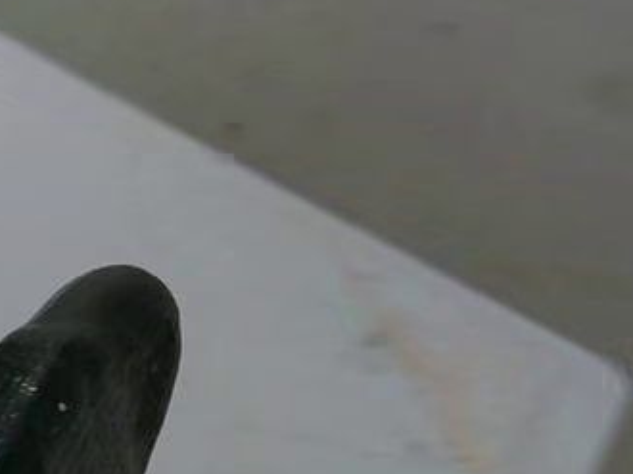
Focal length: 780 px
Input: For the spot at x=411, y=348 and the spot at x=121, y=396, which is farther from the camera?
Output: spot at x=411, y=348
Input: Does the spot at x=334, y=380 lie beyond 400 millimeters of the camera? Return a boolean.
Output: false
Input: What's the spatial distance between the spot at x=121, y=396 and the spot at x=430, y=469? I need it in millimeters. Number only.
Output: 224
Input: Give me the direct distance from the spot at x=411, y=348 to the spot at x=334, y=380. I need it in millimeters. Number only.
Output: 58
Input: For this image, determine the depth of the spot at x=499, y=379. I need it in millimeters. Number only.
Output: 367
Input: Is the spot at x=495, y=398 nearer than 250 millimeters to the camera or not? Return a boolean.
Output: false
